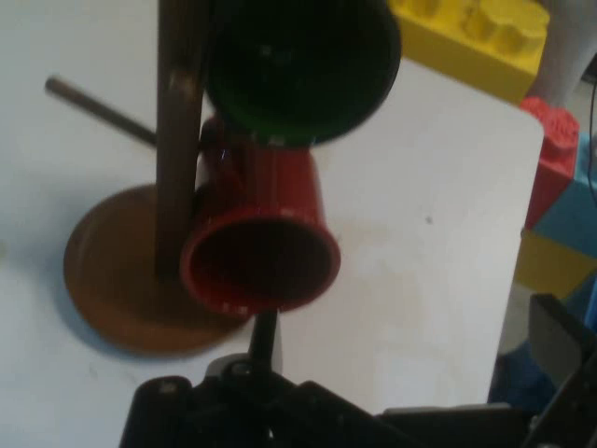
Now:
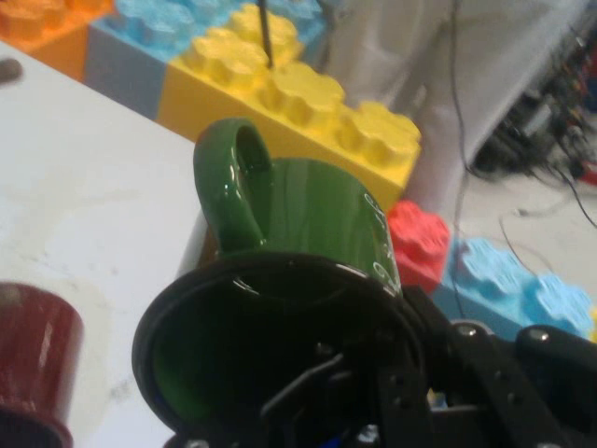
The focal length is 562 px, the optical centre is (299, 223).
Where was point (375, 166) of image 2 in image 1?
[506, 55]
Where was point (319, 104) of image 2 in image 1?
out of view
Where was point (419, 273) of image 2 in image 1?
[550, 169]
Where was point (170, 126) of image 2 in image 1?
hidden
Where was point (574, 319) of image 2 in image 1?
out of view
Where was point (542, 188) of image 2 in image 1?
out of view
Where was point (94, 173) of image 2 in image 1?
hidden
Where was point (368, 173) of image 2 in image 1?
[499, 63]
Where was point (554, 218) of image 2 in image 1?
out of view
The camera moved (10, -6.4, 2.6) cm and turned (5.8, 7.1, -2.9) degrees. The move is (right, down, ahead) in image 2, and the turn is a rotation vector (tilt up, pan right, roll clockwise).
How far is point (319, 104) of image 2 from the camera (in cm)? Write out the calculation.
Same point in image 1: out of view, so can't triangulate
Depth ≈ 93.7 cm
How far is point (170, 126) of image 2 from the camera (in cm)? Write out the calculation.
Same point in image 1: hidden, so can't triangulate
Depth ≈ 101.7 cm
